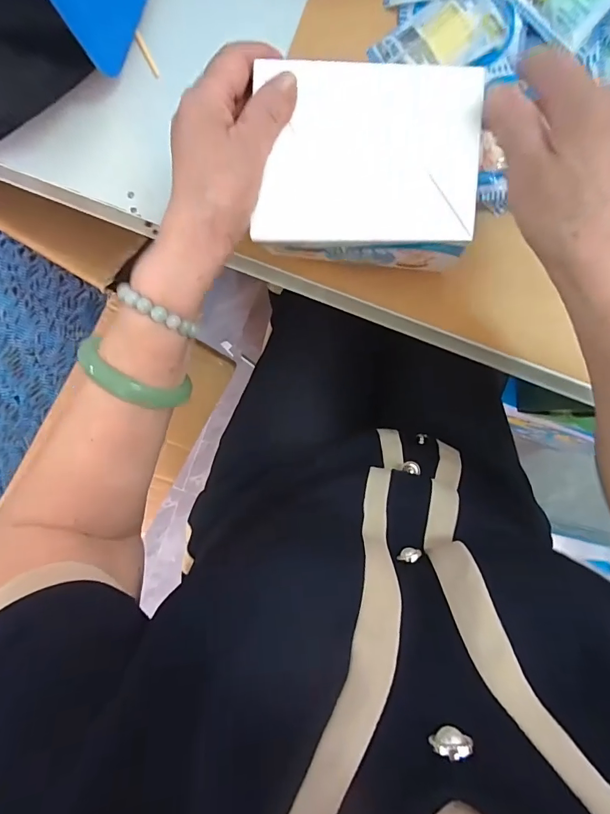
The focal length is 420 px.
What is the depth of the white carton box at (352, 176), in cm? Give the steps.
Edge pixels: (263, 173), (478, 172)
Actual span ≈ 14.2 cm
Span in the image = √((478 - 263)² + (173 - 172)²) = 215 px
Depth = focal length × actual span / span in the image = 420 × 14.2 / 215 = 27.7 cm
